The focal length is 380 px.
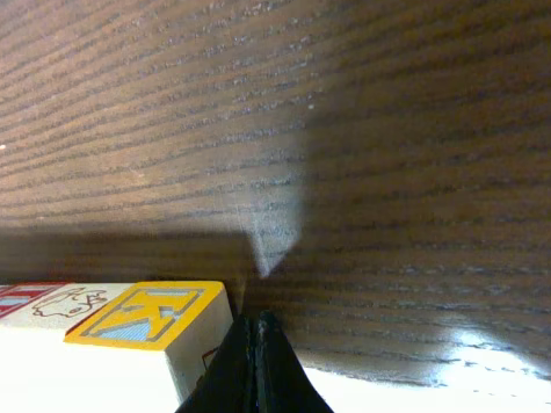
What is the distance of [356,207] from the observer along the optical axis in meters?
0.077

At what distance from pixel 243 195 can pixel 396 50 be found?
0.042m

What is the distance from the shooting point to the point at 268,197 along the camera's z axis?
0.084 metres

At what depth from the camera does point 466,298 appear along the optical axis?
74mm

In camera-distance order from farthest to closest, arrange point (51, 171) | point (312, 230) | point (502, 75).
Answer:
point (51, 171), point (312, 230), point (502, 75)

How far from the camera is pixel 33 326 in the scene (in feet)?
0.283

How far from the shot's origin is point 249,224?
0.287 ft

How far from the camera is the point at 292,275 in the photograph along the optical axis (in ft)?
0.287

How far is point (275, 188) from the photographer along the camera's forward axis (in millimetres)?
82

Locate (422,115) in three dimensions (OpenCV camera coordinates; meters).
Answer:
(0.025, -0.016, 0.067)

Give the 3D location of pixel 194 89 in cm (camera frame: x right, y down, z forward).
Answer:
(-1.8, -2.6, 8.3)

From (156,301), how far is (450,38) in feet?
0.271

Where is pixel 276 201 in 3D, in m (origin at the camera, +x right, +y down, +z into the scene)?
(0.000, -0.001, 0.083)

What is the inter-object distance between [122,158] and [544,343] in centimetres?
10.0

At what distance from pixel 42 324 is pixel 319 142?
0.079 metres

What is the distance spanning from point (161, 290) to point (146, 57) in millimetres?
59

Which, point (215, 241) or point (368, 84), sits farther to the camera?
point (215, 241)

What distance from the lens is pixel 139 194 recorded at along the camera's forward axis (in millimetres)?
99

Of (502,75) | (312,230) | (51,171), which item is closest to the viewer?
(502,75)

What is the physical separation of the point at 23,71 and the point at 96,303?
0.069 m

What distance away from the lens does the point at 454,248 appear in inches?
2.82

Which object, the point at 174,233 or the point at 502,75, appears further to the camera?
the point at 174,233

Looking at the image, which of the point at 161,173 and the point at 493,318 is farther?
the point at 161,173
